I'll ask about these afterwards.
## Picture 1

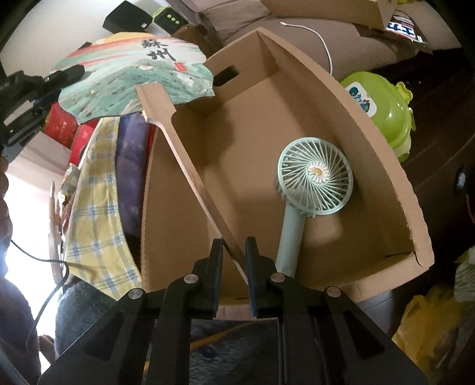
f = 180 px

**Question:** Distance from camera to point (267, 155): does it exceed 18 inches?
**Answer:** Nope.

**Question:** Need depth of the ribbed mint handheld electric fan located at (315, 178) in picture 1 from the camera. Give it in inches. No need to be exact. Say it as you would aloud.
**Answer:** Six inches.

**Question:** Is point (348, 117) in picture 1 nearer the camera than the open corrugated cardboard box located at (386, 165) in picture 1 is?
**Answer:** Nope.

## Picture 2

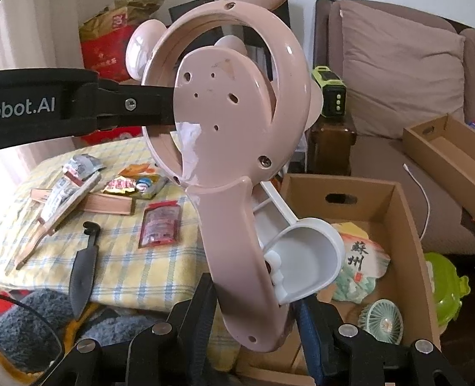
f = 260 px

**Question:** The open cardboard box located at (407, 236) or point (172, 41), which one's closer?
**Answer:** Point (172, 41).

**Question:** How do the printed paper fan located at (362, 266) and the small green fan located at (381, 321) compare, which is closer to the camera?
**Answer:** The small green fan.

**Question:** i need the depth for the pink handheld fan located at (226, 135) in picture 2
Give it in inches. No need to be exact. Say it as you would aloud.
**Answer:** Four inches.

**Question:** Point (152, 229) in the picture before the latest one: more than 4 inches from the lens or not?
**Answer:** Yep.

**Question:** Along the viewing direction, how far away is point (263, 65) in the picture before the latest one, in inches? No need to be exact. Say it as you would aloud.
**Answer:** Twelve inches.

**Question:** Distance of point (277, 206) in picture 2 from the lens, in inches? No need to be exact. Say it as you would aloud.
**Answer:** Four inches.

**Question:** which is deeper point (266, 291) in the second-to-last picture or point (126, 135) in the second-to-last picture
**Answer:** Point (126, 135) in the second-to-last picture.

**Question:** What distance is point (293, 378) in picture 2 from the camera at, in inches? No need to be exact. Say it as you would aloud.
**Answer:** Nine inches.

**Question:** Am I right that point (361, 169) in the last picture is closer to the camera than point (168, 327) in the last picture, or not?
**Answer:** Nope.

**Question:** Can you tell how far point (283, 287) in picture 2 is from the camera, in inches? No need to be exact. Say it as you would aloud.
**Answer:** Four inches.

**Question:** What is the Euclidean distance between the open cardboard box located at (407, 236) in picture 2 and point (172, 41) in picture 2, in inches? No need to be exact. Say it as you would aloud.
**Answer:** Seventeen inches.

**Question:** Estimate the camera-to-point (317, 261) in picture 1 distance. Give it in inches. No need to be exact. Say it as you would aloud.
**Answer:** Seven inches.

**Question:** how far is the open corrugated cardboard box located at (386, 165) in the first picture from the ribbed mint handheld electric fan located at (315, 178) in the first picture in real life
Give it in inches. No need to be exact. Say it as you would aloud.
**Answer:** Four inches.

